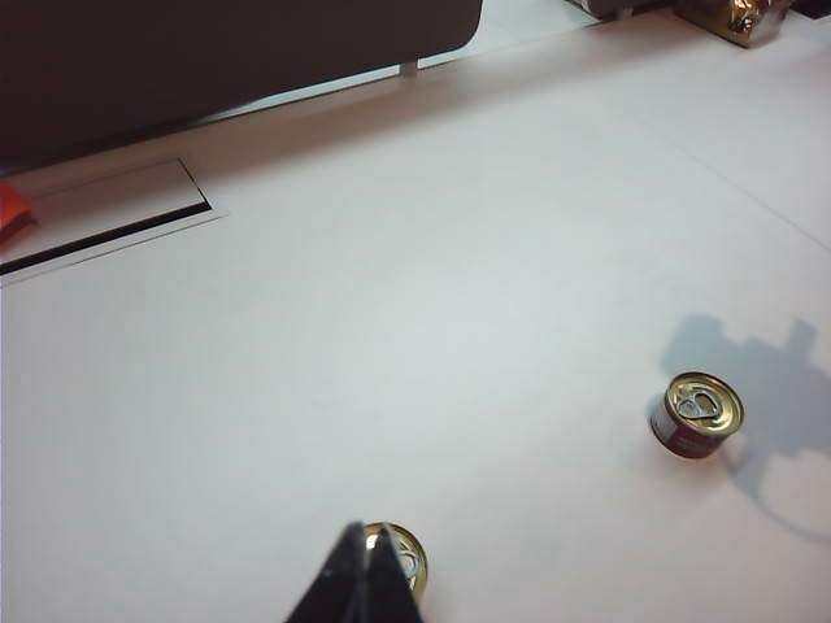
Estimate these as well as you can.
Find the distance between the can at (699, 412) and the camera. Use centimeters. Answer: 42.8 cm
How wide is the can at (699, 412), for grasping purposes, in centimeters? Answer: 6.5 cm
